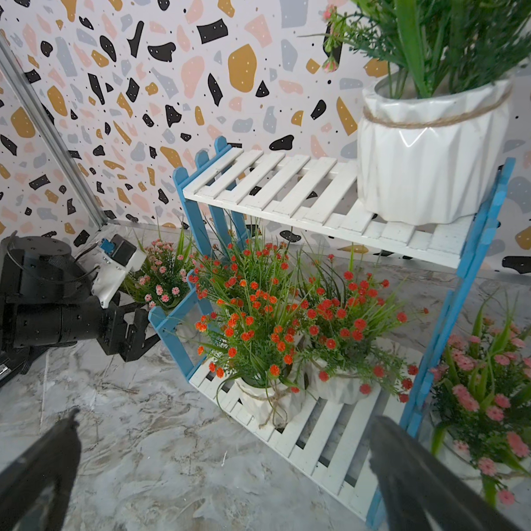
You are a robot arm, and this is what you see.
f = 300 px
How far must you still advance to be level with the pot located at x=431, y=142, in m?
0.132
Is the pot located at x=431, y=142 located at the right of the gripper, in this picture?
Yes
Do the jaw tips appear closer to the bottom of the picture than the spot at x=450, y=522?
No
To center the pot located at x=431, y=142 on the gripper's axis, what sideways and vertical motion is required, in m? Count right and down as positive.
[0.124, -0.068]
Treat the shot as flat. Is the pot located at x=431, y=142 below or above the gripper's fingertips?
Above
